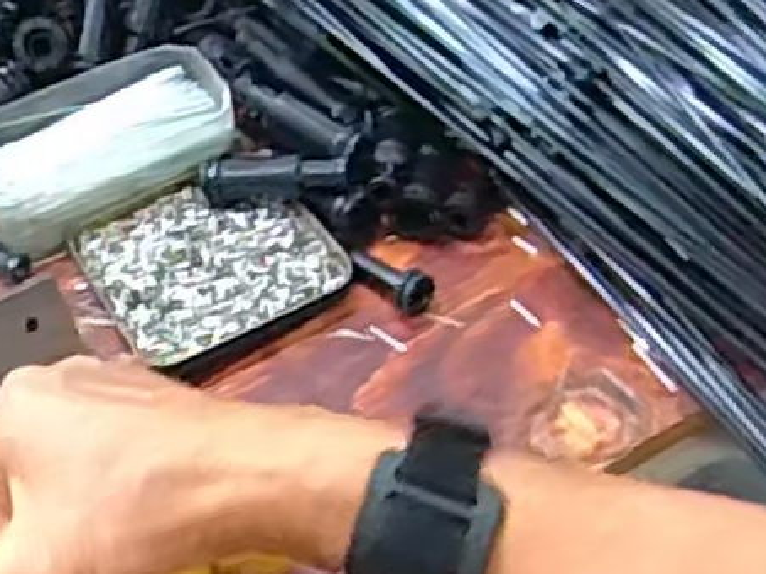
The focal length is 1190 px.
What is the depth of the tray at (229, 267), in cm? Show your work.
Endpoints: (108, 318), (315, 217)
Real size ≈ 9.8 cm
Size in pixels = √((315 - 108)² + (318 - 217)²) = 230 px
Depth = focal length · real size / size in pixels = 1190 · 9.8 / 230 = 50.7 cm
